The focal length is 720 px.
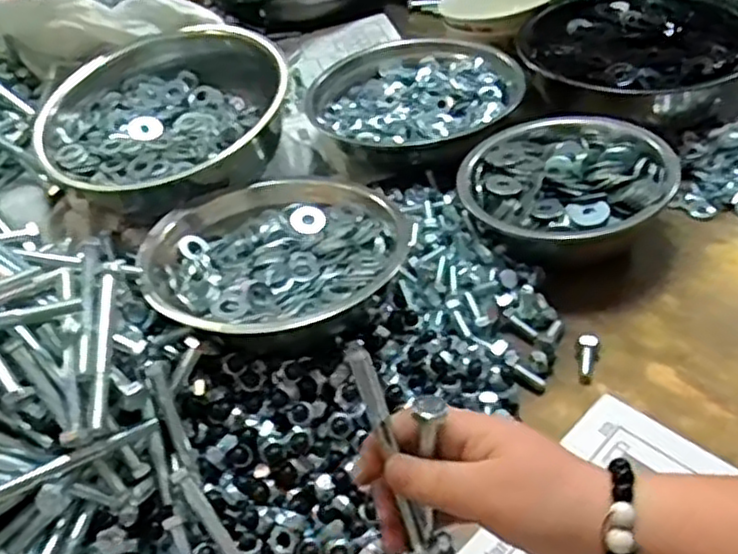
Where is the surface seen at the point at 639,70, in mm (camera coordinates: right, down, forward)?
(269, -205, 720)

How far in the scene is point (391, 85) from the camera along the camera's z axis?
0.824m

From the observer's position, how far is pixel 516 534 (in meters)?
0.313

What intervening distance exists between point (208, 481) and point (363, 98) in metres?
0.504

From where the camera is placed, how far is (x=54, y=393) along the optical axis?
1.344ft

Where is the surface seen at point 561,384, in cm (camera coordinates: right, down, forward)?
(14.1, 7.9, 53.0)

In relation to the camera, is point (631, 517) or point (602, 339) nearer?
point (631, 517)

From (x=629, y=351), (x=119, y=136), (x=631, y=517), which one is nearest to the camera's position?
(x=631, y=517)

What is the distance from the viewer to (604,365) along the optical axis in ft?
1.745

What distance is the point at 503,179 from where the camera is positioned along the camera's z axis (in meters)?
0.626

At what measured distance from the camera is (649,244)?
61.9 centimetres

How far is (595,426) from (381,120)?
0.398 m

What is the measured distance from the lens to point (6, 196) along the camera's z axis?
0.658m

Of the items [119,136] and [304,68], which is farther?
[304,68]

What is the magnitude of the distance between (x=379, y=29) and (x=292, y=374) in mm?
687

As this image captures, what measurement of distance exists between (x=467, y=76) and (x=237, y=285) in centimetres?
43.3

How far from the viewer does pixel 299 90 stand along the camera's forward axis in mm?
905

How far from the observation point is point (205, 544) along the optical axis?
16.69 inches

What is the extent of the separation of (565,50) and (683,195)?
0.214 meters

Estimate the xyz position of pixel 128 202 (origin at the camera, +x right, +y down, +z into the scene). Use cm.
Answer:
(-19.9, -6.2, 60.0)

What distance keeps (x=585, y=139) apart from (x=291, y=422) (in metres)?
0.372

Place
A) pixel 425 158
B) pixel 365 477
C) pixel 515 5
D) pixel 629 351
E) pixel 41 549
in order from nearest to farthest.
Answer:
1. pixel 365 477
2. pixel 41 549
3. pixel 629 351
4. pixel 425 158
5. pixel 515 5
